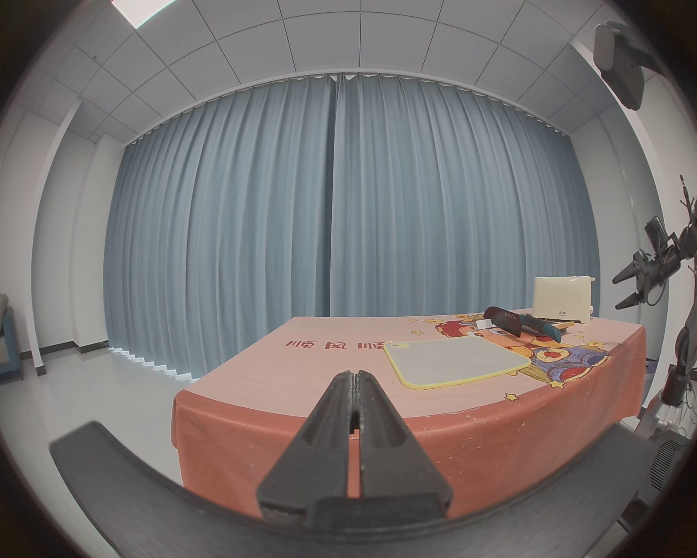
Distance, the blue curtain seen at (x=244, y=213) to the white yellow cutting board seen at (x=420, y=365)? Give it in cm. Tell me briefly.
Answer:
About 143.0 centimetres, straight-line.
